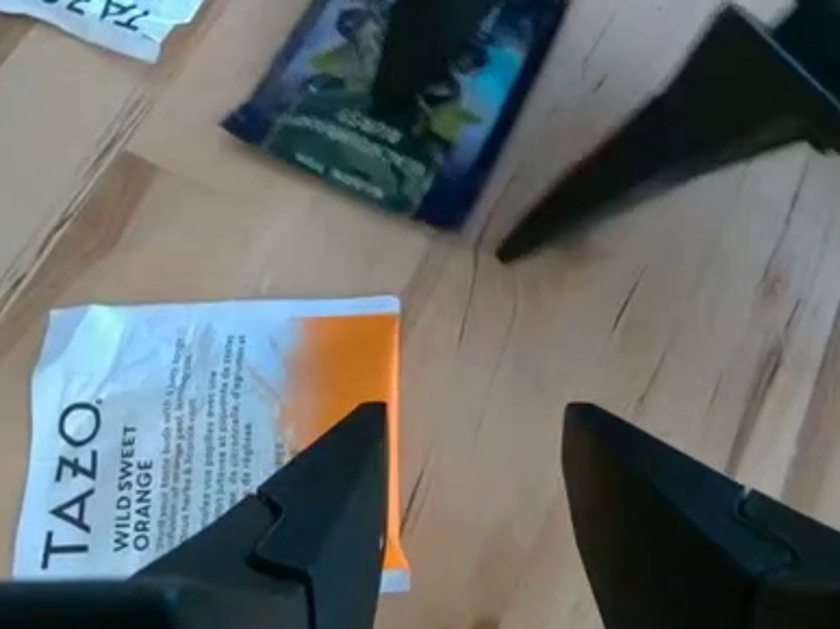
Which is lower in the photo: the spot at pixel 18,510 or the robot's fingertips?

The spot at pixel 18,510 is lower in the photo.

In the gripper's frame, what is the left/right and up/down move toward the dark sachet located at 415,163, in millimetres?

Shift 12 millimetres to the left and 28 millimetres up.

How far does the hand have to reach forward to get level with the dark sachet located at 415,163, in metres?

About 0.081 metres, forward only.

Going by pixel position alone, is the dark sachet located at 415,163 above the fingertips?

Yes.

